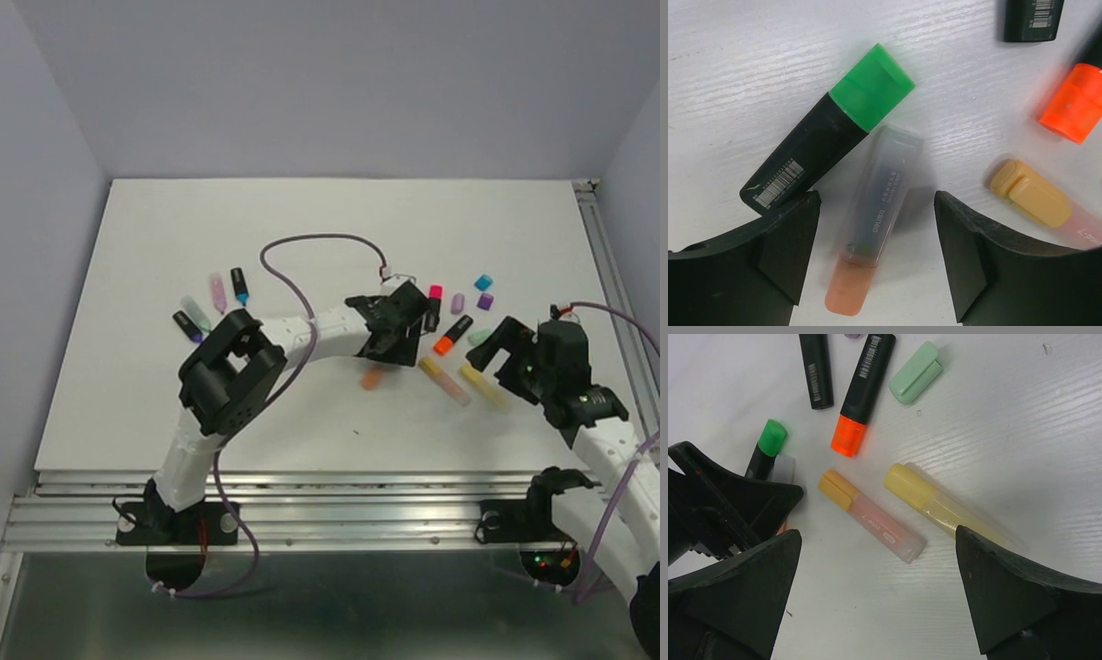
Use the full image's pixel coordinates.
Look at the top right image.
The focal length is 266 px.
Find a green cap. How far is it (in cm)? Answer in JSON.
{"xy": [871, 85], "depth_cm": 11.7}
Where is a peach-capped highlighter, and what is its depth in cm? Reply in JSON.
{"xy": [883, 178], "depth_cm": 14.1}
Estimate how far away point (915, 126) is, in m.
0.139
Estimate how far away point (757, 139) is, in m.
0.136
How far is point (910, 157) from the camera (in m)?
0.144
